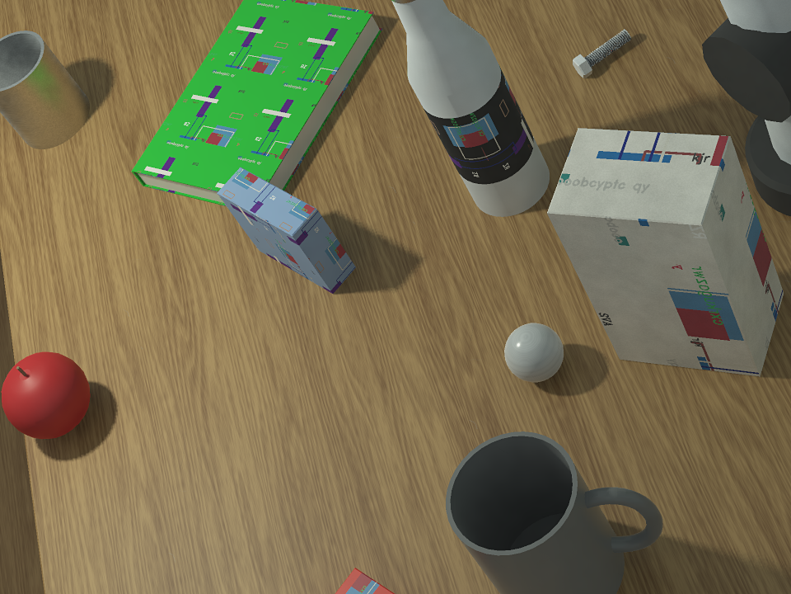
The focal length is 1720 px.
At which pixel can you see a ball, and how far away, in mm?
(534, 352), 1135 mm

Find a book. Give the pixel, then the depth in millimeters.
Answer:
(258, 96), 1395 millimeters

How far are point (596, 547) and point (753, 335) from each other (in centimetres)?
17.6

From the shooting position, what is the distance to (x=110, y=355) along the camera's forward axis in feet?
4.34

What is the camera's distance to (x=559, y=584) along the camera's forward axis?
1011 mm

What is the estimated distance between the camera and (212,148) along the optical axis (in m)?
1.38

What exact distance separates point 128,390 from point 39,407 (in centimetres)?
7.4

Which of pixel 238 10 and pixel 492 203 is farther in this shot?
pixel 238 10

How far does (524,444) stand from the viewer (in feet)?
3.37

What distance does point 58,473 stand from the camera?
1.28m

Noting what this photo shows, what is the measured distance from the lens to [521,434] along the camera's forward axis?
1019 mm

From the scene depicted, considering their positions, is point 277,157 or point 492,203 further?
point 277,157

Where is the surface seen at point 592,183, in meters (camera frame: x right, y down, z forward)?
(0.117, -0.068, 1.023)

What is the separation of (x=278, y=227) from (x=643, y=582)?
36.9cm

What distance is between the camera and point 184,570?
1.19 m

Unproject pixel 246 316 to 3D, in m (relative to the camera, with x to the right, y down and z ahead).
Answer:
(-0.112, 0.015, 1.295)

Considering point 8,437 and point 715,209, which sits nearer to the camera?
point 715,209

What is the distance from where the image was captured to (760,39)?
1.04 meters

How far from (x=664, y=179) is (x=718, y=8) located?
0.34m
